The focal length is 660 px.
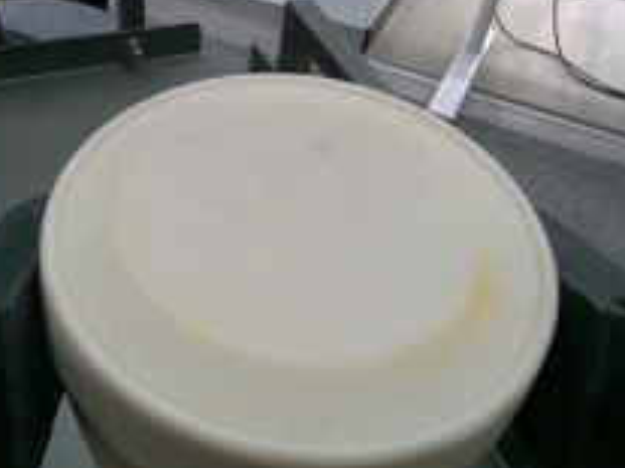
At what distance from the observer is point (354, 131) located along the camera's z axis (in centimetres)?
8.6

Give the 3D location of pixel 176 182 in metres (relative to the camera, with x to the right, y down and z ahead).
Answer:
(-0.016, -0.006, 0.076)

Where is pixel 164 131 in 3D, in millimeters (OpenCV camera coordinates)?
(-19, -13, 81)

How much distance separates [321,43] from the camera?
248 mm

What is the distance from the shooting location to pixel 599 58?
197.8 centimetres

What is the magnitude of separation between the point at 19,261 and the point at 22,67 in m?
0.248

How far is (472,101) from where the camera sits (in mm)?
1773

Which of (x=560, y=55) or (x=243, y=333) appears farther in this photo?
(x=560, y=55)

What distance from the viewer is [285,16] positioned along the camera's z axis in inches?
10.65

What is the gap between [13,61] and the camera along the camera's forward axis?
0.282 m

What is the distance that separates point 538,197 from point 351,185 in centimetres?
153.9

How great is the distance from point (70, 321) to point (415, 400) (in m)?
0.034

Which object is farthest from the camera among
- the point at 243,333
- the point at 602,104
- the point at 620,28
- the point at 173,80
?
the point at 620,28

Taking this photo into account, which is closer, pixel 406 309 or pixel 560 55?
pixel 406 309

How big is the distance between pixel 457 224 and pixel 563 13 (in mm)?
2319

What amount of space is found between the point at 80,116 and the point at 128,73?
3.8cm

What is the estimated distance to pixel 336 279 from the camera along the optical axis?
0.232 ft

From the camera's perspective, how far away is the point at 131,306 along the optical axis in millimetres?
64

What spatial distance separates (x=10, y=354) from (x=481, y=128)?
171.2cm

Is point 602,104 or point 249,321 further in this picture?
point 602,104

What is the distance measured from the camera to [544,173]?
1600 mm

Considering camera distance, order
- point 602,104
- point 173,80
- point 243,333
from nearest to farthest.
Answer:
point 243,333, point 173,80, point 602,104

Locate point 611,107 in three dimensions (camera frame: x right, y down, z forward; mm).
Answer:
(759, -331, 1815)
